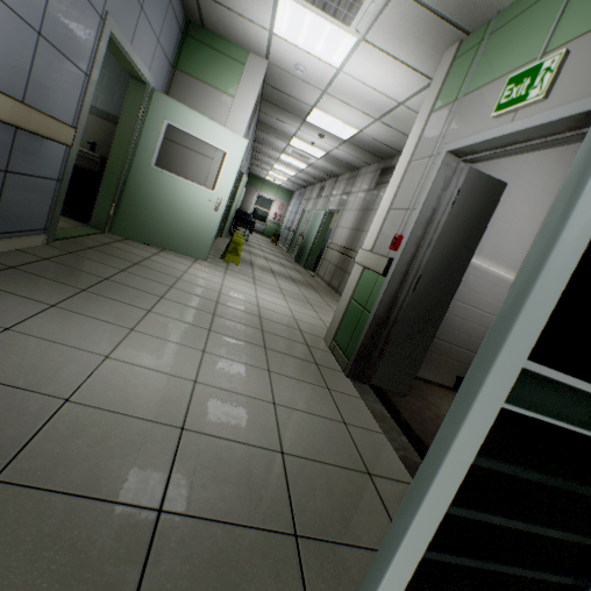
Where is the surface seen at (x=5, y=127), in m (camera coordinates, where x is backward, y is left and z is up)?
(-2.72, 1.99, 1.15)

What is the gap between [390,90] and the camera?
202 inches

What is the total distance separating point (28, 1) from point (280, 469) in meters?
3.24

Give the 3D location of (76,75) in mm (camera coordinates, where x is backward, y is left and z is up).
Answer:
(-3366, 1868, 1883)

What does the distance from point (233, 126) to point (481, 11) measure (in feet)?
12.9

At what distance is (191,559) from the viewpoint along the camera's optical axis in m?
1.13

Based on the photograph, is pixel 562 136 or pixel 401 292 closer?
pixel 562 136

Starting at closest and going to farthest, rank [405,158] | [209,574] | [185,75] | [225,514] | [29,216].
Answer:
[209,574] → [225,514] → [29,216] → [405,158] → [185,75]

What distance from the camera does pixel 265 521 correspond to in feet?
4.52

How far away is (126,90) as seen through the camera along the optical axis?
5.78m

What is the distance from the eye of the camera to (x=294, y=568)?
1.23 m

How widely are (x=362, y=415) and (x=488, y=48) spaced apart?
3.09 meters

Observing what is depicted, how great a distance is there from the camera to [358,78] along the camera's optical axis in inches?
205

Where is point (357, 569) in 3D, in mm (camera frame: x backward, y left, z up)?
(-1311, -229, -1000)

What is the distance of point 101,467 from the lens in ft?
4.46

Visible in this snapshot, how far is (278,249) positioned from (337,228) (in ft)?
23.5

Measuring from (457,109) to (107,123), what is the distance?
506cm

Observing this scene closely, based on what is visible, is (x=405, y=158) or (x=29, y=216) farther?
(x=405, y=158)

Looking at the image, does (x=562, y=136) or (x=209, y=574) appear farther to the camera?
(x=562, y=136)

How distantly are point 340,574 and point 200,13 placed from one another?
6549mm

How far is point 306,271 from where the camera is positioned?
39.4ft

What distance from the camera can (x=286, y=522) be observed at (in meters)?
1.41

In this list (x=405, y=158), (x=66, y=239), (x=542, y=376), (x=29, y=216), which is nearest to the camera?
(x=542, y=376)
